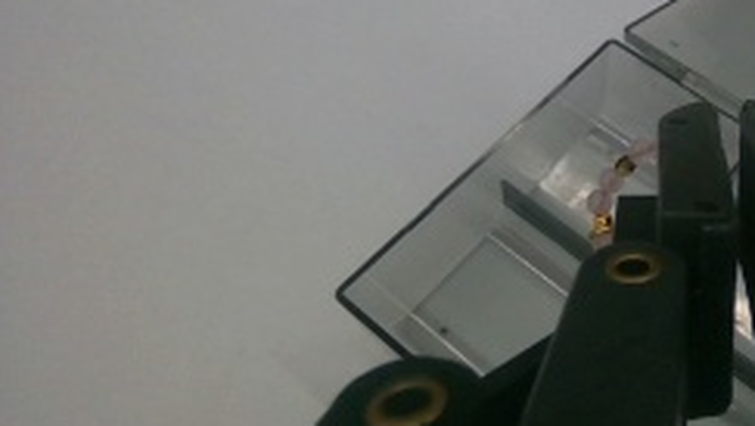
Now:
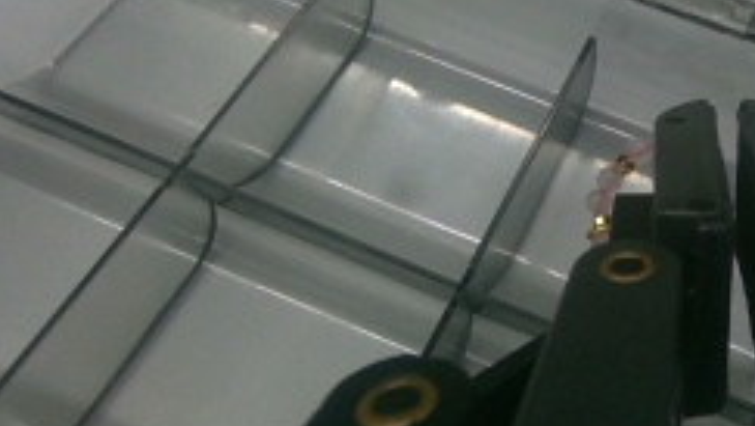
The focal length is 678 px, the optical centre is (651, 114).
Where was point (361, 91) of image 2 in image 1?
hidden
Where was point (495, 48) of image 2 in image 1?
out of view
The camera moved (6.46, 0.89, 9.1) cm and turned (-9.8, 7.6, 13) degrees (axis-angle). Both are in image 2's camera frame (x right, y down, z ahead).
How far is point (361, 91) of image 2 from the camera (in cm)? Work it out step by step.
Same point in image 1: hidden, so can't triangulate
Depth by eye: about 16.3 cm
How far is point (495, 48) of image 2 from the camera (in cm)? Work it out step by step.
Same point in image 1: out of view, so can't triangulate
Depth by eye: about 17.2 cm
